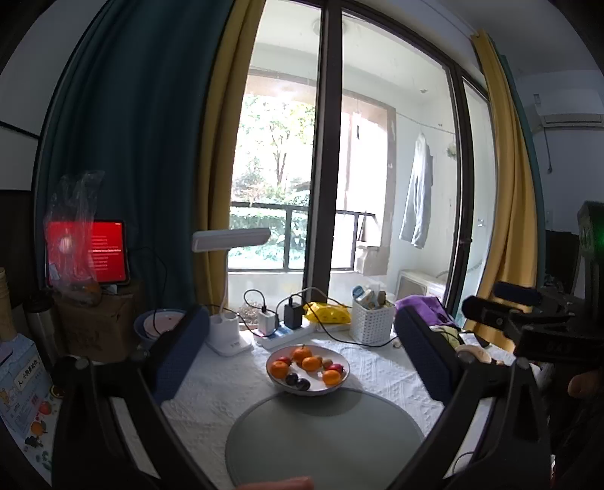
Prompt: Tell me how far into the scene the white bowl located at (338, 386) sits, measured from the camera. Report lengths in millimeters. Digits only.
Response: 377

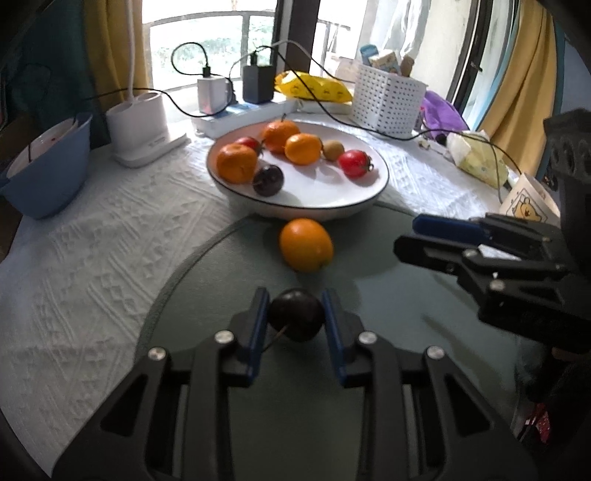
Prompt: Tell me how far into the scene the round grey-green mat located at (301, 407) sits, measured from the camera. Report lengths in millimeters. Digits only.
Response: 97

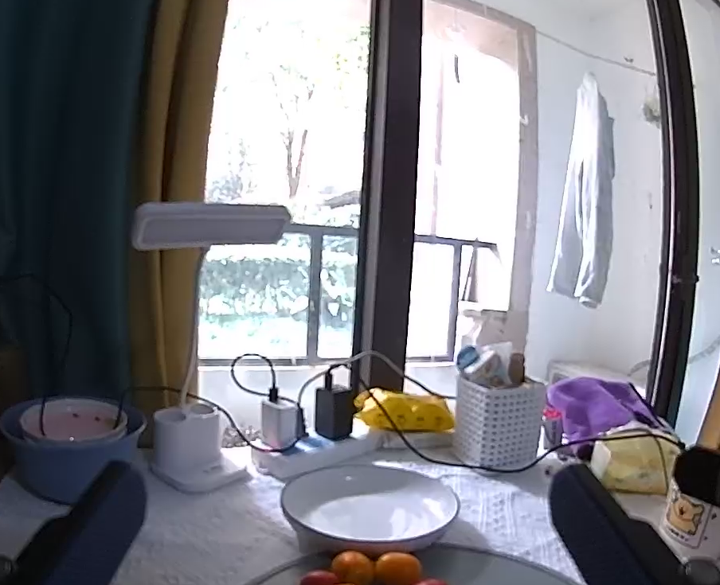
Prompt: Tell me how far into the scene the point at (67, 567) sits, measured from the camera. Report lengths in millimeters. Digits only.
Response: 66

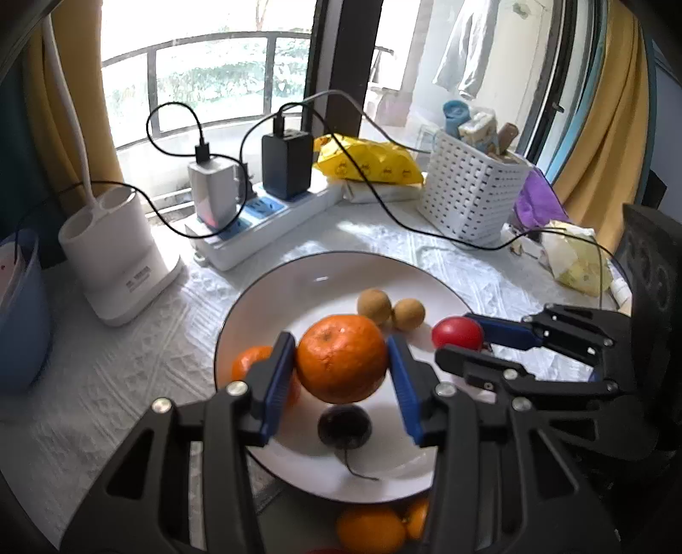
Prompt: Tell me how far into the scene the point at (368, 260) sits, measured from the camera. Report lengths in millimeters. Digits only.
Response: 208

